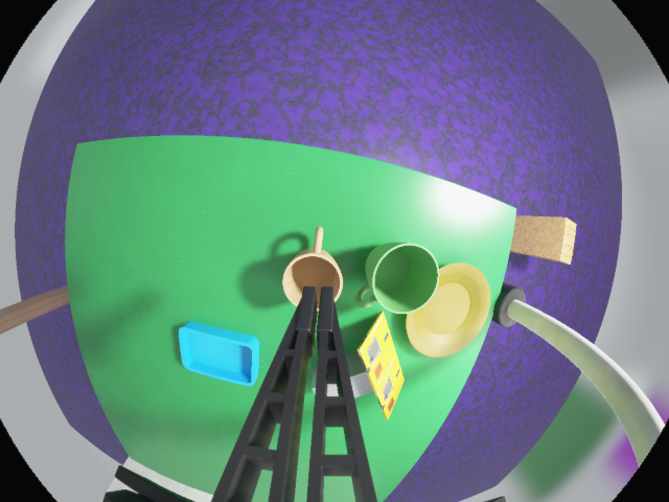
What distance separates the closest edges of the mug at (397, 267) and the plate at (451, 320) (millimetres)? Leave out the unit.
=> 15
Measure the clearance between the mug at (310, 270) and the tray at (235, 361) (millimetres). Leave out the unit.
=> 119
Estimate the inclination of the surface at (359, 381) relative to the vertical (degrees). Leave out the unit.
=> 89
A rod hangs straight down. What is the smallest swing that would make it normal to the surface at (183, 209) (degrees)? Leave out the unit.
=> 0
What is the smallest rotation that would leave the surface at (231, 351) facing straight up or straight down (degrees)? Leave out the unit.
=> 0
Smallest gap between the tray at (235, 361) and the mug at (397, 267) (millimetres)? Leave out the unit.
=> 179
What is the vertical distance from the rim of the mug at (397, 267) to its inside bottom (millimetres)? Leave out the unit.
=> 78
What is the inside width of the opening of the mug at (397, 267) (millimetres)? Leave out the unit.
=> 87
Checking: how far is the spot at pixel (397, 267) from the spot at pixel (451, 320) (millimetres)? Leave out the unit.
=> 158
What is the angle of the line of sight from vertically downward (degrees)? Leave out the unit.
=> 9
